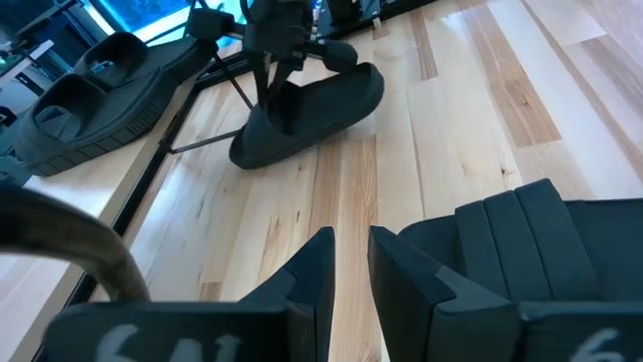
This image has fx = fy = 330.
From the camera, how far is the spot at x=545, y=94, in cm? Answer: About 34.2 cm.
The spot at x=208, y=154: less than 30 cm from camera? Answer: Nope
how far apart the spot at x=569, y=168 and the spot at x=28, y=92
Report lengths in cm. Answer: My estimate is 416.1 cm.
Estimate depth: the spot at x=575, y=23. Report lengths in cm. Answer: It's roughly 39.1 cm from the lens.
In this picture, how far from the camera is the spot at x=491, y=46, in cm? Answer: Its depth is about 42.5 cm.
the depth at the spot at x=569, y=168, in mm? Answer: 280 mm.
